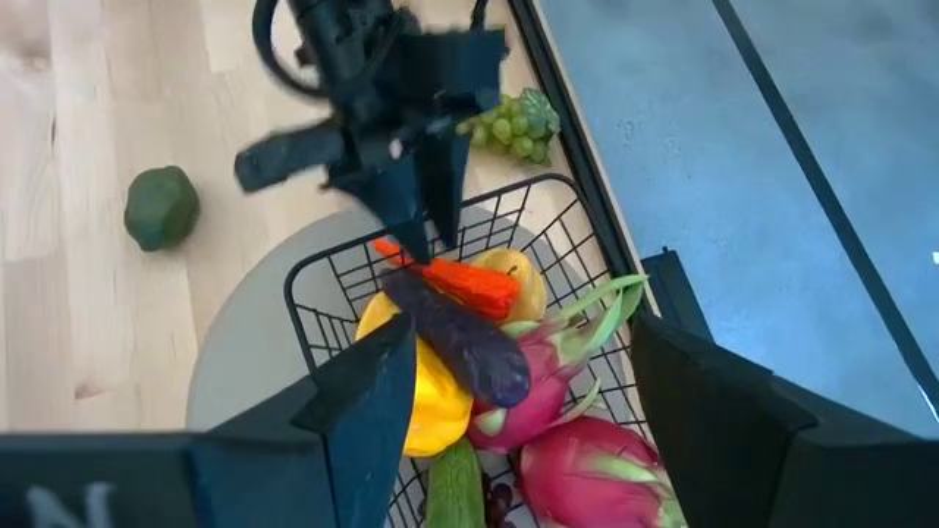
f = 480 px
Which side of the avocado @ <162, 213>, right or left as the camera sees it, would you poke so that it slides closer to the yellow pepper @ <442, 409>?
left
Looking from the camera, on which side of the avocado would you find the carrot, left or right?
right
After mirroring the image top-to-bottom, which would appear higher, the avocado or the dark purple eggplant?
the dark purple eggplant
If this photo were turned upside down, which would then appear higher in it: the avocado or the yellow pepper @ <442, 409>?
the yellow pepper
